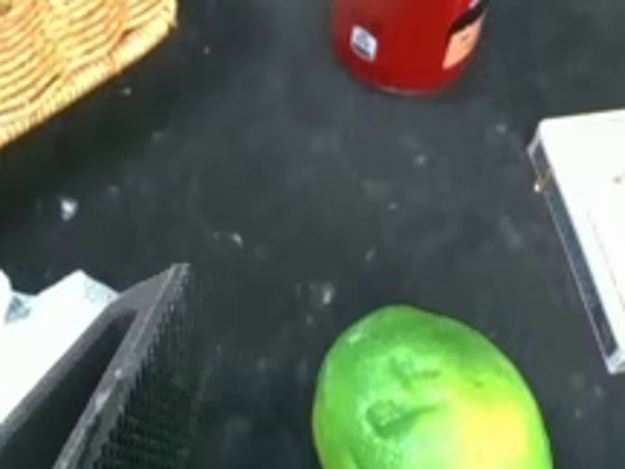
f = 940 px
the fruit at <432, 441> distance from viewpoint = 24.3 centimetres
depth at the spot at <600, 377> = 31.8 centimetres
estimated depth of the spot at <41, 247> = 32.5 centimetres
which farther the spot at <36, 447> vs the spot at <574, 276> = the spot at <574, 276>
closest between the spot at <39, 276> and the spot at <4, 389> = the spot at <4, 389>
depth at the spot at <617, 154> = 34.3 centimetres
